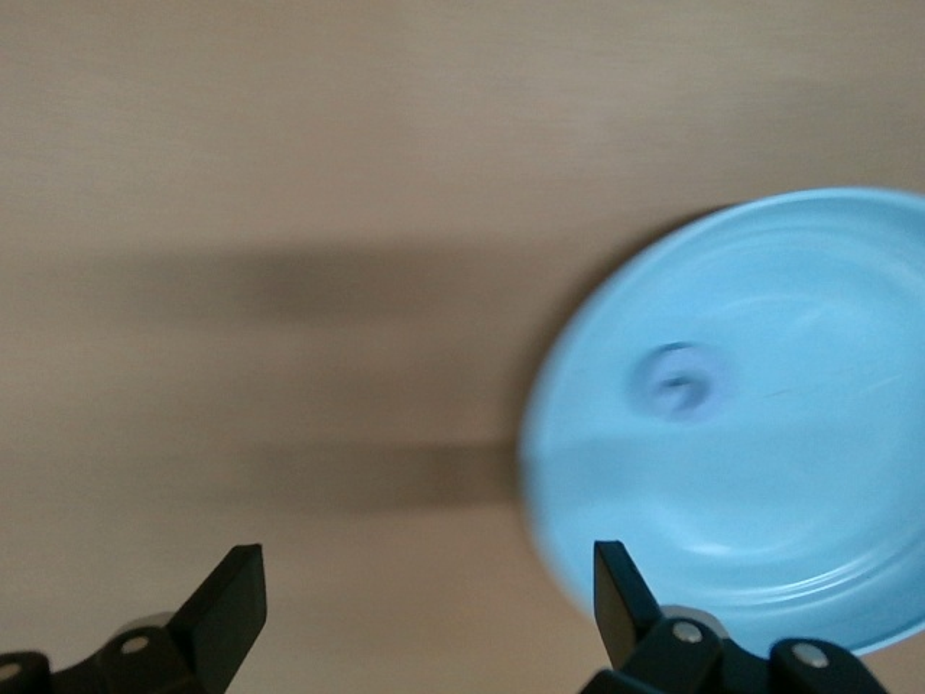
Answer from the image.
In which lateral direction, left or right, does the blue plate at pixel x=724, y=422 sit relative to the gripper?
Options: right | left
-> right
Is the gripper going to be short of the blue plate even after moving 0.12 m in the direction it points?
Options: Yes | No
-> No
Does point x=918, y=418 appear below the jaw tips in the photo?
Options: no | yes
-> no
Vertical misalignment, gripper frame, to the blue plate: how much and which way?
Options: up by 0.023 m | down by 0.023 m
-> up by 0.023 m
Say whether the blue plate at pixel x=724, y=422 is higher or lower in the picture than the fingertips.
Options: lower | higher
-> higher
